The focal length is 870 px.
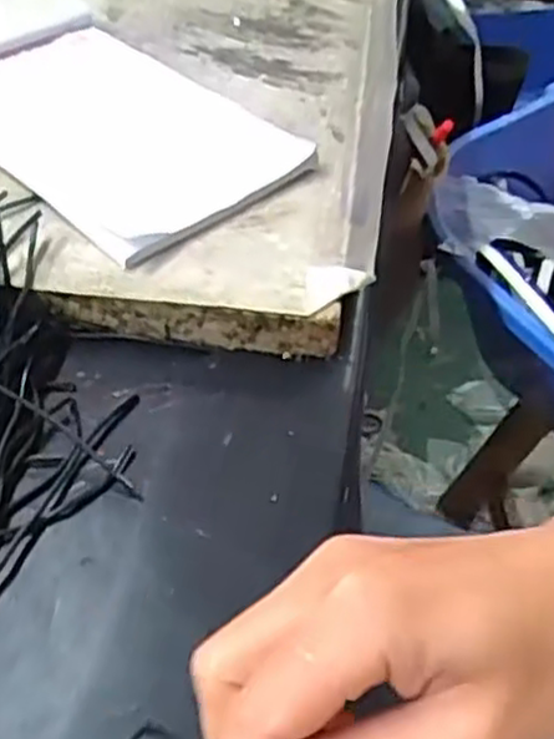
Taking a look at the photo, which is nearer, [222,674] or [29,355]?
[222,674]

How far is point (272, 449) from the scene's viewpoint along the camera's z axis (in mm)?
365

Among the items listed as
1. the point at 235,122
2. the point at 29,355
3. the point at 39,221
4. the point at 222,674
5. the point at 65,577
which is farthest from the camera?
the point at 235,122

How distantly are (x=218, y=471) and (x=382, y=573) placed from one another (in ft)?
0.495

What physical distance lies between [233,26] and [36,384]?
31.8 cm

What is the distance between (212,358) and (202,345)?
12 mm

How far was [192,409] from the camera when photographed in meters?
0.375

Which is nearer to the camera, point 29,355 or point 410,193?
point 29,355

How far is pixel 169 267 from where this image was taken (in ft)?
1.334

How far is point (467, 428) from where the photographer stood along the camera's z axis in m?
1.319

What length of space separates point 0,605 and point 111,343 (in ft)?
0.457

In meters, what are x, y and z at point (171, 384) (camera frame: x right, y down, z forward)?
(-0.048, 0.007, 0.385)

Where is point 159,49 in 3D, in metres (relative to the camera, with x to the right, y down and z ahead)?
(-0.075, -0.201, 0.556)

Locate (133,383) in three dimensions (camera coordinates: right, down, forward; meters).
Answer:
(-0.065, 0.007, 0.387)

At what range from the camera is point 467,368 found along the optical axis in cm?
134.1

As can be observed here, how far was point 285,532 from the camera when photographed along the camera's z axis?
33.7 cm

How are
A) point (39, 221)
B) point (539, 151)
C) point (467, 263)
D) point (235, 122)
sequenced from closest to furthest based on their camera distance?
point (39, 221), point (235, 122), point (467, 263), point (539, 151)

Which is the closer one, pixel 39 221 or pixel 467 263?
pixel 39 221

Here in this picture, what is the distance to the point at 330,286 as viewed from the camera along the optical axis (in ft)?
1.320

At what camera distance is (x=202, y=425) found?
1.212 feet

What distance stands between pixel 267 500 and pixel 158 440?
0.053 meters

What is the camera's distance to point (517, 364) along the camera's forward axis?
0.703 meters

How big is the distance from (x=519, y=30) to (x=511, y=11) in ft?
0.175
